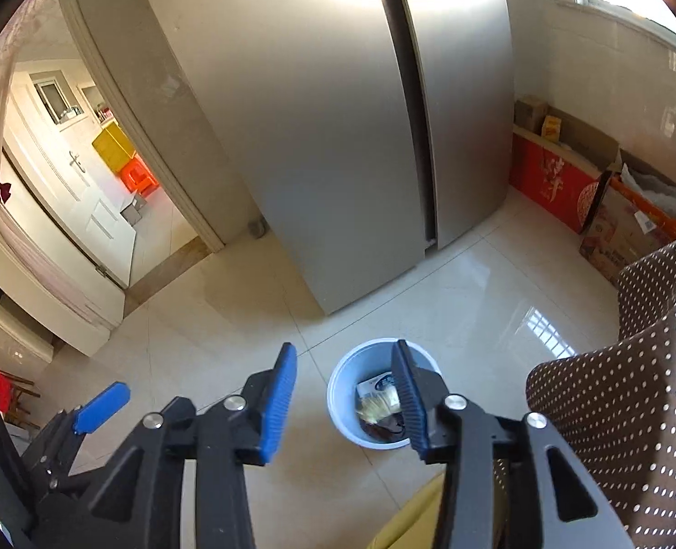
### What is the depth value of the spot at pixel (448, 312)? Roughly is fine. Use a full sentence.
From the viewpoint of this photo, the spot at pixel (448, 312) is 0.88 m away.

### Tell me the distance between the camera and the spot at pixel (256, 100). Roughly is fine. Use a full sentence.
As far as I can tell, the spot at pixel (256, 100) is 0.43 m from the camera.

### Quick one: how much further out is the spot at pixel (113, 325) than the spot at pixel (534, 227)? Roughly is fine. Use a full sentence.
Along the optical axis, the spot at pixel (113, 325) is offset behind the spot at pixel (534, 227) by 0.34 m.

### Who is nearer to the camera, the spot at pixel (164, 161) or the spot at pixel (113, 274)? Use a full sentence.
Of the spot at pixel (164, 161) and the spot at pixel (113, 274), the one in front from the camera's view is the spot at pixel (164, 161).

